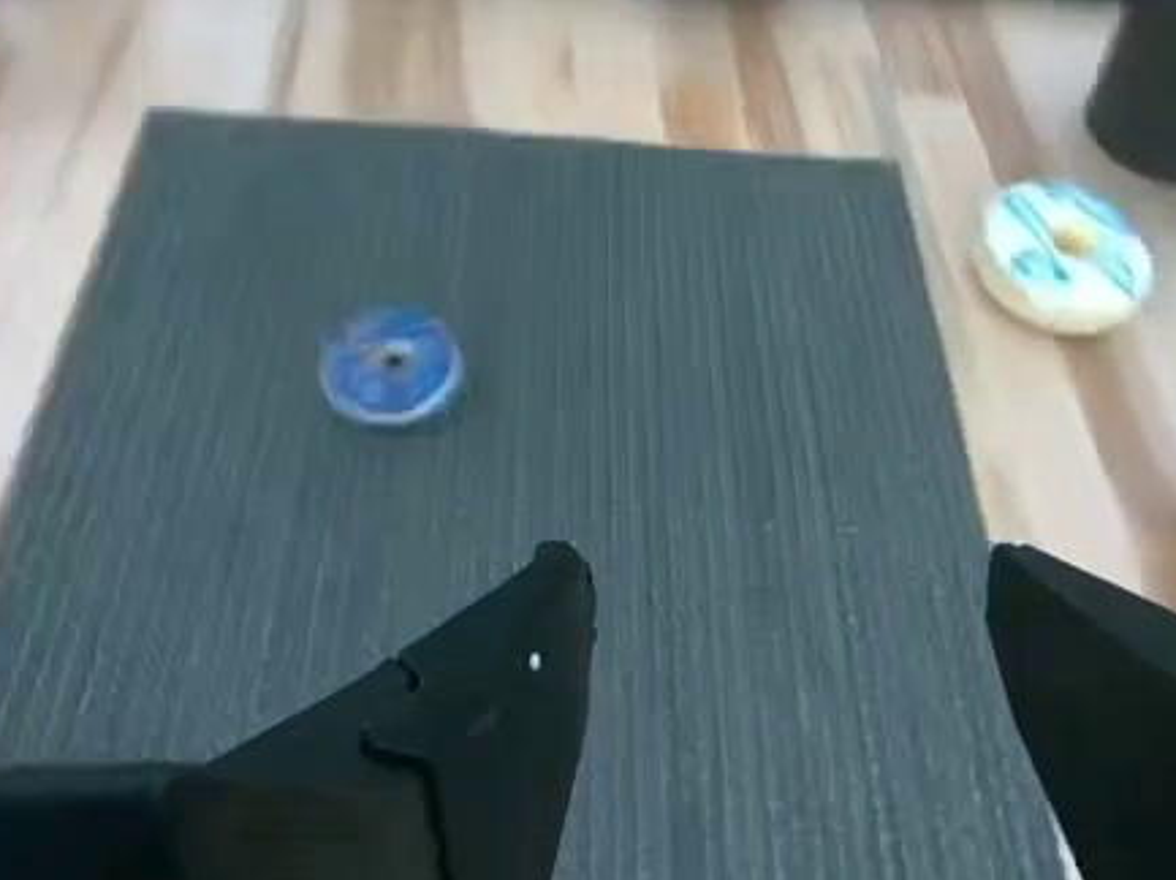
bigger irl: the blue plate at 389,362 or the pale mint donut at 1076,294? -> the pale mint donut
Moving the pale mint donut horizontally to reach the blue plate at 389,362: right or left? -> left
